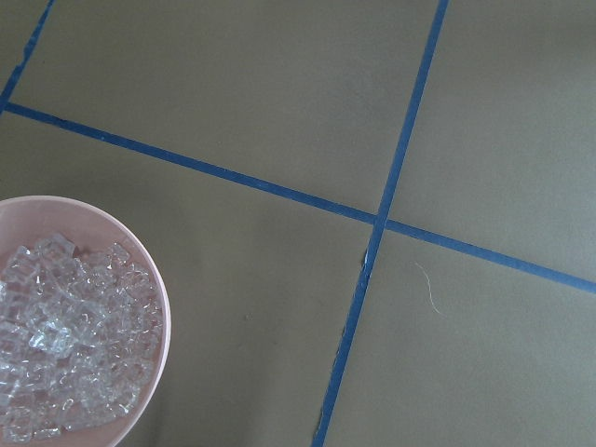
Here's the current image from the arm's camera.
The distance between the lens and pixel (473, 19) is 467 millimetres.
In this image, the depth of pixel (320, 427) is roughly 381 millimetres.
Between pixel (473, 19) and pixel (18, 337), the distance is 536 millimetres.
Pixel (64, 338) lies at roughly 342 millimetres from the camera.
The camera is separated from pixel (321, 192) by 424 millimetres.
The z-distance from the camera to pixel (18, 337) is 348 millimetres.
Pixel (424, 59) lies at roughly 456 millimetres from the camera.
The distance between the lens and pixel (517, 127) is 443 millimetres.
